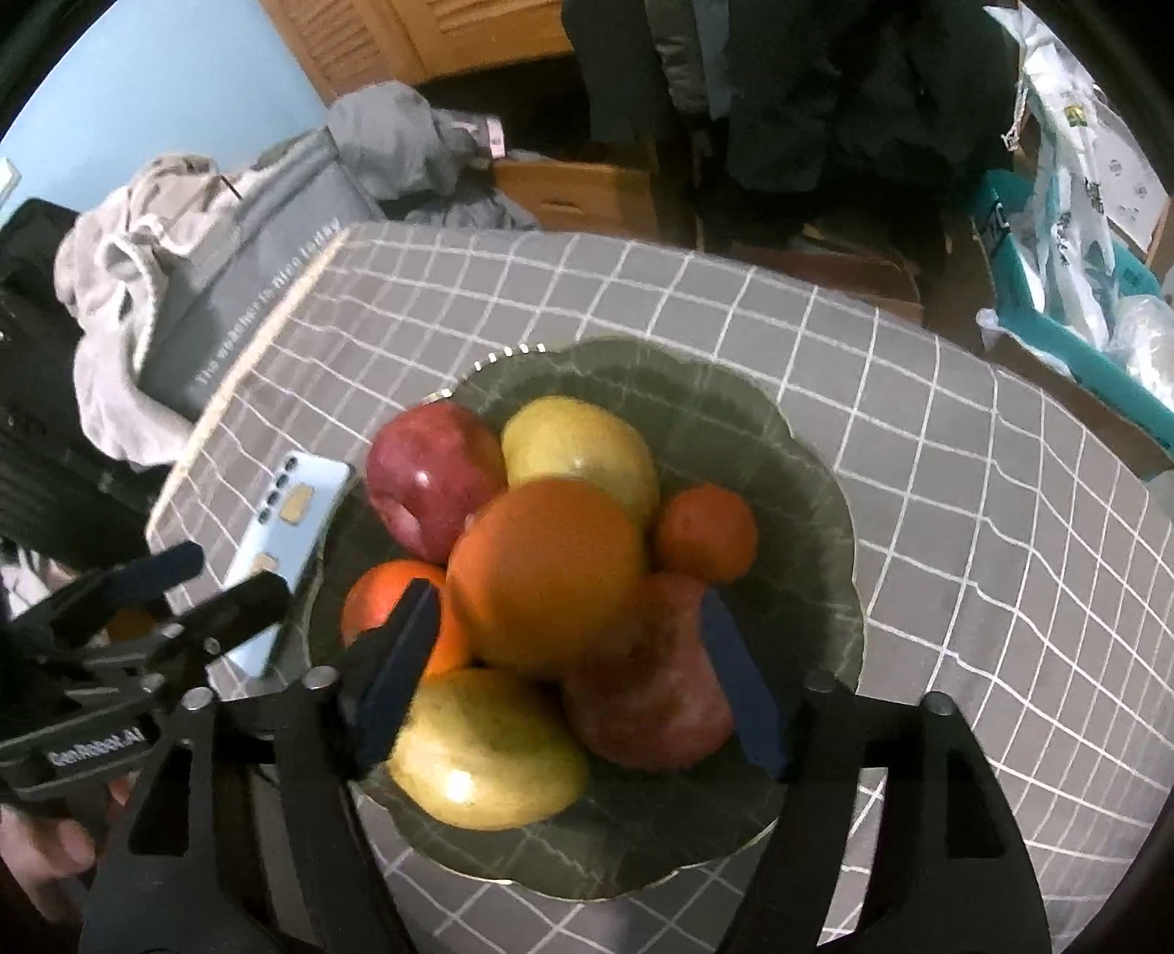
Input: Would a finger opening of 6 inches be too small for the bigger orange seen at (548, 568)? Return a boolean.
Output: False
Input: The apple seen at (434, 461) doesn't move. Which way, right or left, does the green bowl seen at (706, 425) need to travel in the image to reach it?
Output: Left.
